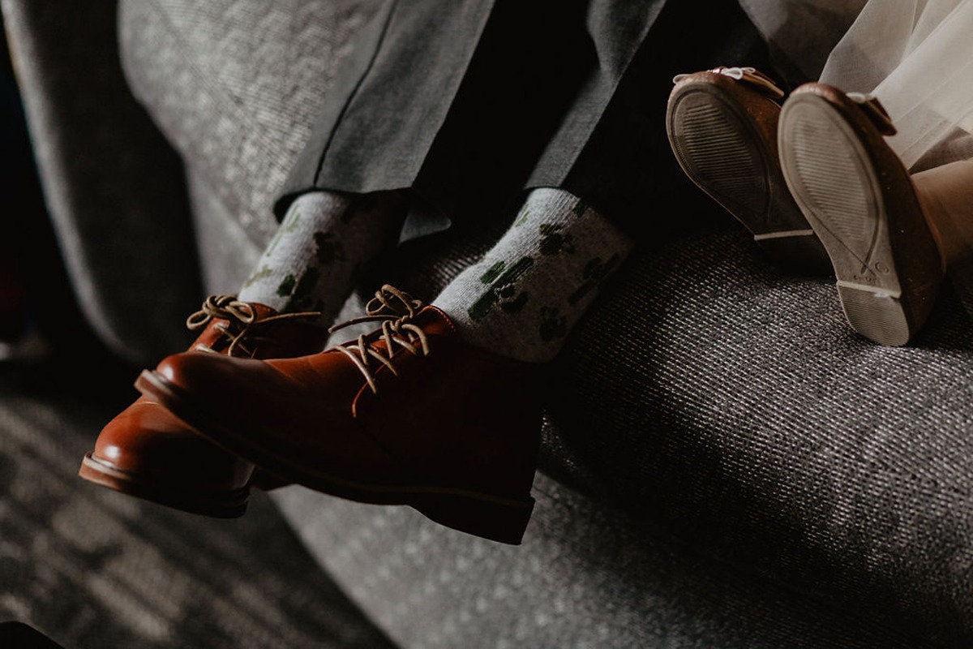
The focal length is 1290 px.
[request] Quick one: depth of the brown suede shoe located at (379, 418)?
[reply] 0.63 m.
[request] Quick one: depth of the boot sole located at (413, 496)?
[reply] 0.64 m.
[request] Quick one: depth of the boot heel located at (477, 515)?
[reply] 0.66 m.
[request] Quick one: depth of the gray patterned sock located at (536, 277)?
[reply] 0.67 m.
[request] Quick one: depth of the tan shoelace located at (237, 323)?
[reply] 0.68 m.
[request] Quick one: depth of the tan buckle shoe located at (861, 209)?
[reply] 0.59 m.
